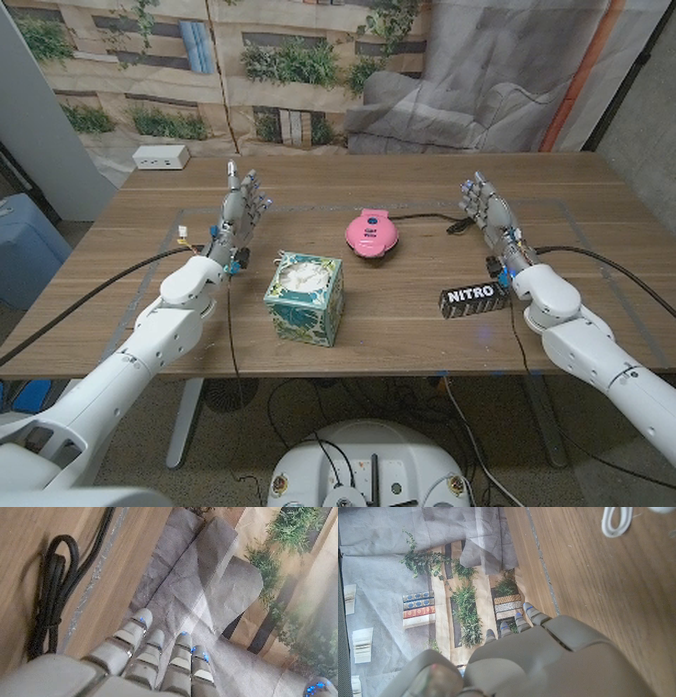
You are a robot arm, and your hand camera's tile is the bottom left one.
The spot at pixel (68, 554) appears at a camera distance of 22.0 cm.
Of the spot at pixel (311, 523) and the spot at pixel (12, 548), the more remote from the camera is the spot at pixel (311, 523).
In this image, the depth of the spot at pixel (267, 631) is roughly 55.8 cm.
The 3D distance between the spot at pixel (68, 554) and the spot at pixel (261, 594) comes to 44.9 cm.
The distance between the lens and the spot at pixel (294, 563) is 56.5 cm.
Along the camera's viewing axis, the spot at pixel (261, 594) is 55.4 cm out.
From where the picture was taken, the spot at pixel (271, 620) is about 55.3 cm away.
